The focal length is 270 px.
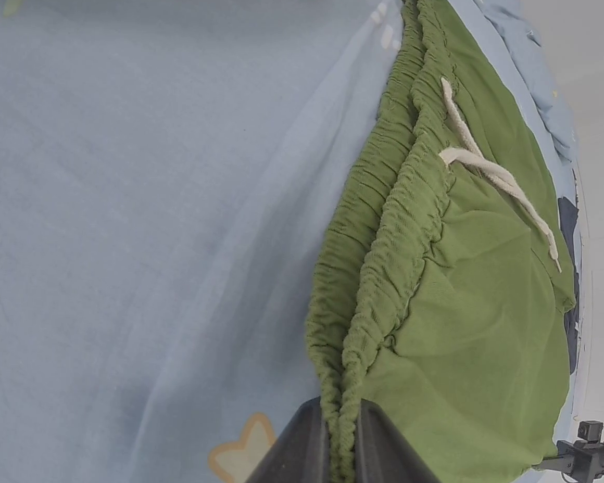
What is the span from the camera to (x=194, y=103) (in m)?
0.088

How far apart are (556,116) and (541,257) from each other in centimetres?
70.8

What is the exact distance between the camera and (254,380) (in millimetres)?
84

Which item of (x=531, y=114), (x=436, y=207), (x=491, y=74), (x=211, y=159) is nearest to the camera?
(x=211, y=159)

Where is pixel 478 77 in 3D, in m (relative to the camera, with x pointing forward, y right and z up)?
(0.165, 0.131, 0.131)

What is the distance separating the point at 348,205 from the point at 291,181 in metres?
0.026

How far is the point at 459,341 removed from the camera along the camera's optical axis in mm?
105

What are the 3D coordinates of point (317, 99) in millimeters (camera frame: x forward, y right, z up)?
(115, 6, 64)

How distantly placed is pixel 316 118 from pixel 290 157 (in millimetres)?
25

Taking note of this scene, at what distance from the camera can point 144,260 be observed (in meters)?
0.074

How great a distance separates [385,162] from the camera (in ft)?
0.396

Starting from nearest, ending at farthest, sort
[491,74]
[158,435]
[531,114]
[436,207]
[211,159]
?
[158,435]
[211,159]
[436,207]
[491,74]
[531,114]

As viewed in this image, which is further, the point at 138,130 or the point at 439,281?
the point at 439,281

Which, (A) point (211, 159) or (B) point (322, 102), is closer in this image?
(A) point (211, 159)

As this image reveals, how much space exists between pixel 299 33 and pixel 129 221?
11.4cm

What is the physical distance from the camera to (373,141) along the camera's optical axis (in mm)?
126

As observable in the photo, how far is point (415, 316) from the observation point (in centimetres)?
9.7

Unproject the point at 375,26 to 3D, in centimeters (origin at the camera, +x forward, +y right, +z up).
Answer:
(14.9, 4.4, 14.4)

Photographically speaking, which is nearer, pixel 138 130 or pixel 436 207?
pixel 138 130

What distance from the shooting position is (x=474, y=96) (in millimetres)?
158

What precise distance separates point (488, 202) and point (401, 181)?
6.5 cm

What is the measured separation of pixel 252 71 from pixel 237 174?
0.046 metres

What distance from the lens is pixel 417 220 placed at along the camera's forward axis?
0.339 feet
